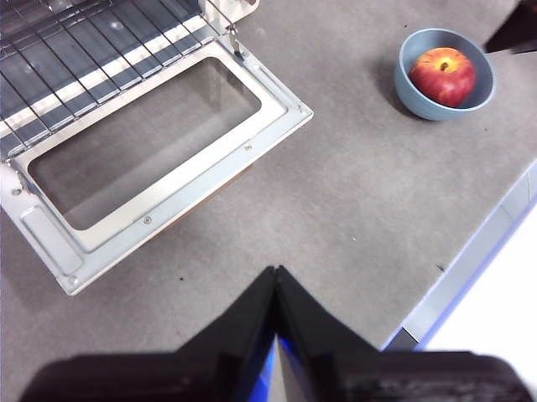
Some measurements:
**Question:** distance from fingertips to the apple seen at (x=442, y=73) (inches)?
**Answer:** 15.9

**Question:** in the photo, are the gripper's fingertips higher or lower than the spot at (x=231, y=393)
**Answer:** higher

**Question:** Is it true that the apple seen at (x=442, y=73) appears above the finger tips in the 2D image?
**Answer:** yes

